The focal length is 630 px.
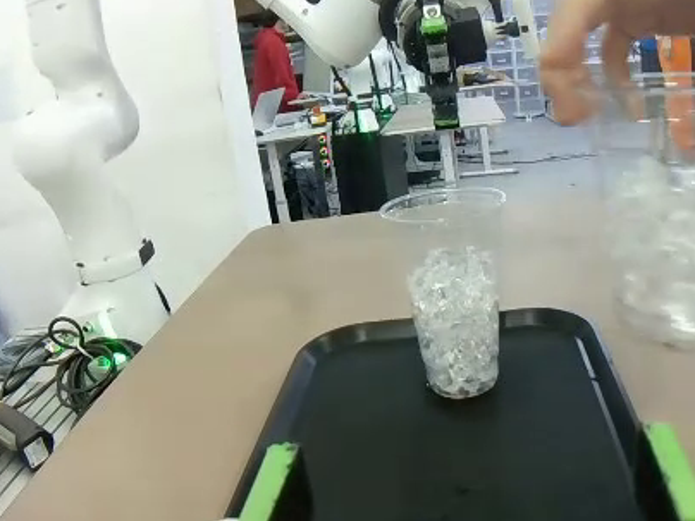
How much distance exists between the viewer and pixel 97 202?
0.811 meters

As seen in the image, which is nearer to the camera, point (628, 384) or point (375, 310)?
point (628, 384)

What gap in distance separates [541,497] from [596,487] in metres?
0.033

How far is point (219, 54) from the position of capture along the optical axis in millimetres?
1795

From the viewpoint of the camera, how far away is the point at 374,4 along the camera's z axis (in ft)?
2.373

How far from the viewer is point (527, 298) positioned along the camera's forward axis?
0.596m

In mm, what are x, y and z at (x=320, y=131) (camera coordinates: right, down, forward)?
(-136, -624, 2998)

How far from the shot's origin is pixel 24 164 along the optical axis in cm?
73.0

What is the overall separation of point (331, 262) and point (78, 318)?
382 millimetres

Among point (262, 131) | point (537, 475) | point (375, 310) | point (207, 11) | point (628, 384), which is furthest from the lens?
point (262, 131)

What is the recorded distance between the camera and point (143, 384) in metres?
0.572

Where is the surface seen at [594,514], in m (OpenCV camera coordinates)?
(0.134, 0.143, 0.310)

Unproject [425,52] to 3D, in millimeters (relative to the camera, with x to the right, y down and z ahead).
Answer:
(76, -209, 603)

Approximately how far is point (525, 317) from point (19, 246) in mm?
2194

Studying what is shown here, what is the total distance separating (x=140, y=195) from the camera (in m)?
1.955

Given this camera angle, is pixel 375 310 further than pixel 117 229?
No

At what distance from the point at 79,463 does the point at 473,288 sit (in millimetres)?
335

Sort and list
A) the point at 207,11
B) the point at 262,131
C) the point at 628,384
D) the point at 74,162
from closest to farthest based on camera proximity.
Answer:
the point at 628,384, the point at 74,162, the point at 207,11, the point at 262,131

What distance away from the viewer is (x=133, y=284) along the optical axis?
877 mm

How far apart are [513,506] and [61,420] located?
0.627 m

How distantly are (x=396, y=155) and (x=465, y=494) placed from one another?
9.366 ft

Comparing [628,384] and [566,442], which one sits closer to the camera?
[566,442]

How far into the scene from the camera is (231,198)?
76.16 inches
